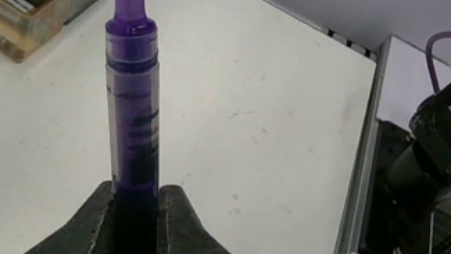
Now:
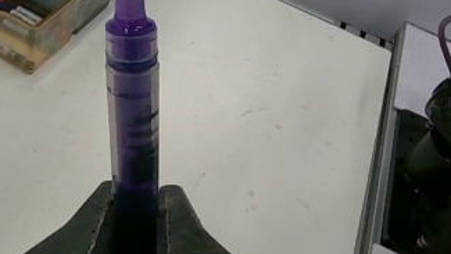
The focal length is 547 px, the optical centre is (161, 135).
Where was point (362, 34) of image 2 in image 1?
[349, 43]
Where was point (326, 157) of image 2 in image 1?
[309, 164]
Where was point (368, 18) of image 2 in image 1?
[355, 28]
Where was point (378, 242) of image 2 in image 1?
[355, 250]
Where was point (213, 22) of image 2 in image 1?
[204, 22]
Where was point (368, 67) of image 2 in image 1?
[353, 76]
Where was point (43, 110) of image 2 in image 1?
[31, 100]
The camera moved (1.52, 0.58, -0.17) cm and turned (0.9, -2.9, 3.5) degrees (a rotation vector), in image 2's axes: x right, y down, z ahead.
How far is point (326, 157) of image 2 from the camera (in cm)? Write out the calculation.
Match in image 1: (309, 164)
Lens distortion: small
With the camera's turn undone = (309, 164) rotated by (-0.9, 2.9, -3.5) degrees = (341, 163)
Parallax in x = 341 − 326 = 15 px
Pixels from centre = 341 − 161 = 180 px
Depth = (focal length × move right − pixels from centre × move ahead) / parallax = (547 × 1.52 − 180 × (-0.17)) / 15 = (831.44 − (-30.6)) / 15 = 862.04 / 15 = 57.5 cm
